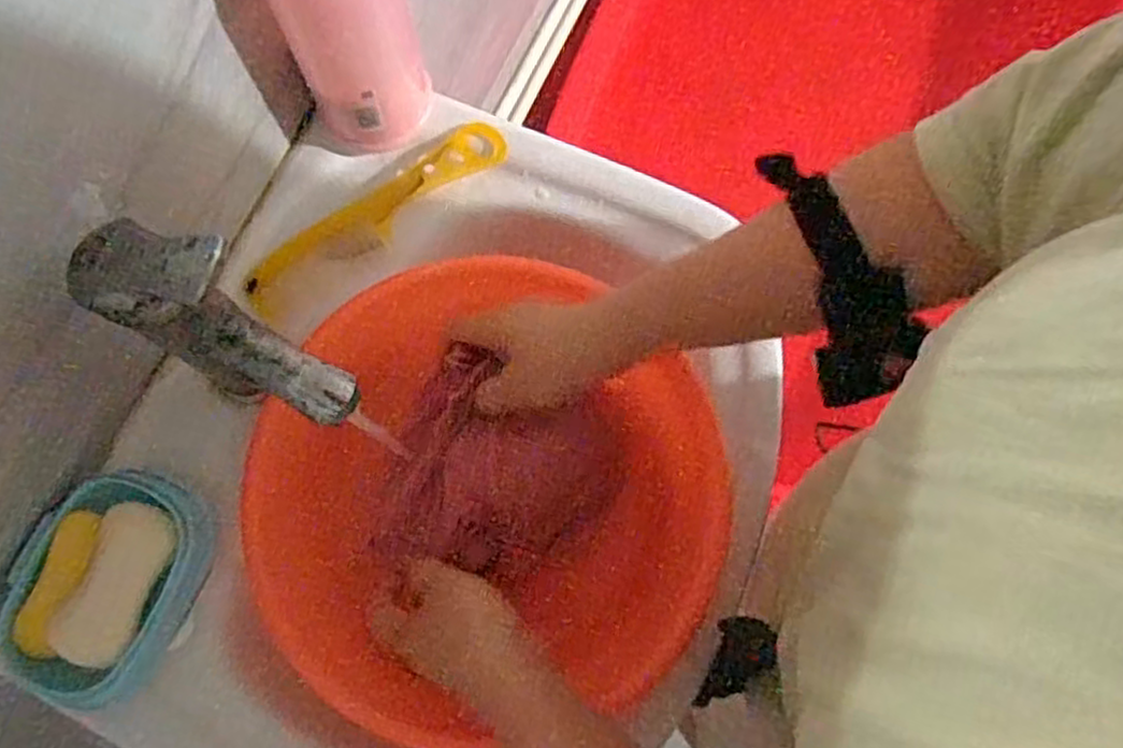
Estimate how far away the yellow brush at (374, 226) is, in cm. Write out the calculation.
Edge pixels: (249, 301), (498, 129)
Real size across the line of sight ≈ 21.2 cm
Apparent size = √((498 - 249)² + (301 - 129)²) = 303 px
Focal length ≈ 770 px
Distance = focal length × real size / apparent size = 770 × 21.2 / 303 = 53.9 cm
